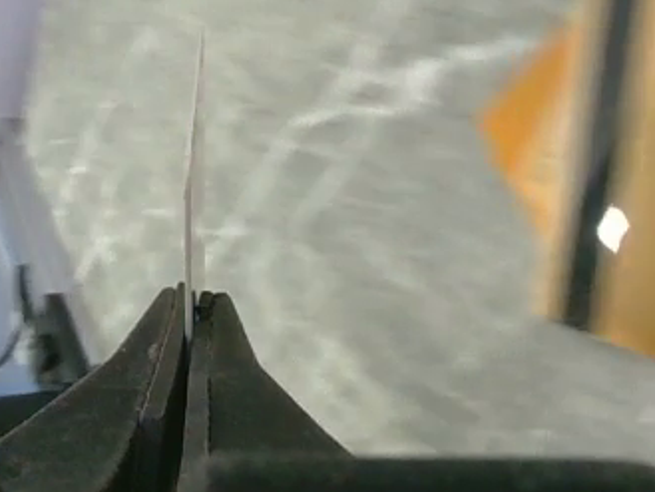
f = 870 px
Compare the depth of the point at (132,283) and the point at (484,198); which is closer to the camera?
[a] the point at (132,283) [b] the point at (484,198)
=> b
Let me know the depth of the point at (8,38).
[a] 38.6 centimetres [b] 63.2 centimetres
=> b
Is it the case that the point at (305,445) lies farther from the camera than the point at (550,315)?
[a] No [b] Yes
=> a
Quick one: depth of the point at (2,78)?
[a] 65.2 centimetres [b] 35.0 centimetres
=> a
